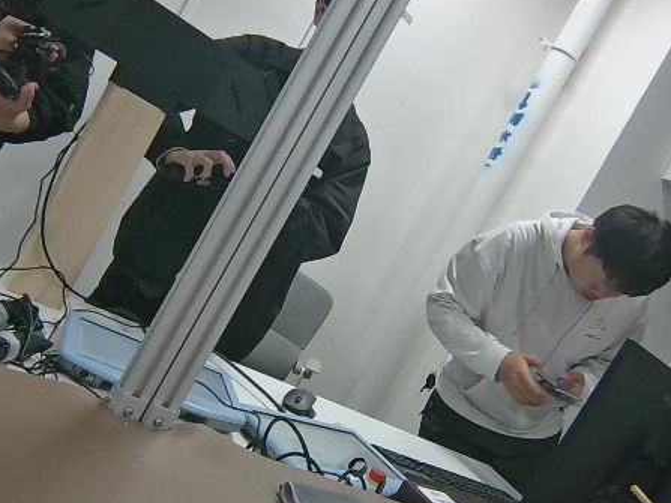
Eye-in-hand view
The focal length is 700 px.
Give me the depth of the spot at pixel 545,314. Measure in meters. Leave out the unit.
1.70

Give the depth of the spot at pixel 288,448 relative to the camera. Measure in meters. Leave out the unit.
1.10

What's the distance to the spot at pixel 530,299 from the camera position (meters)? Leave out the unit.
1.71

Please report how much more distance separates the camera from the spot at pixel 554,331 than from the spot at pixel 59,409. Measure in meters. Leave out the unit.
0.99

